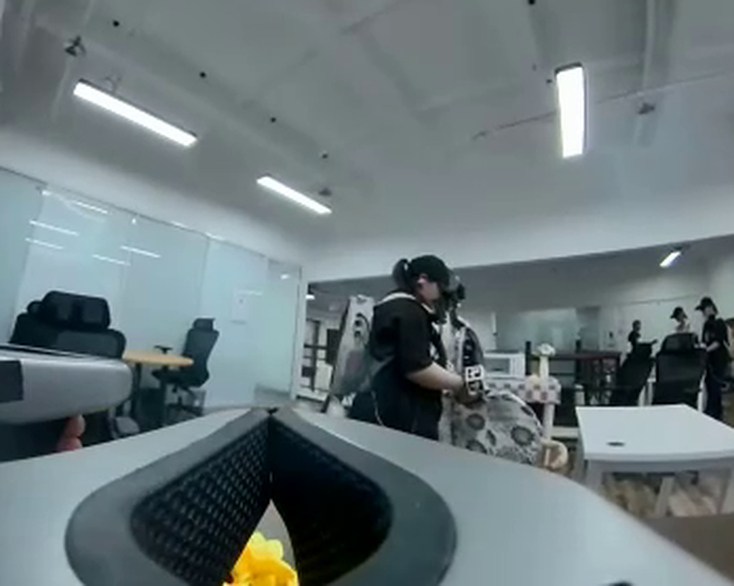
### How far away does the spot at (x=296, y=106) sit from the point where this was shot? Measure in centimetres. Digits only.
307.4

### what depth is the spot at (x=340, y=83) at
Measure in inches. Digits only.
109.9

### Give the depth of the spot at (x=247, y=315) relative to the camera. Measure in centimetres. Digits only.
430.6

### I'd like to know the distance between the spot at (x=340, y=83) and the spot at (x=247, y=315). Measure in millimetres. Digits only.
3227

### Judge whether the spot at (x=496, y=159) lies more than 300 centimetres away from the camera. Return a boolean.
True

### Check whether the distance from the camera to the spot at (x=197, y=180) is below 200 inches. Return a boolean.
True

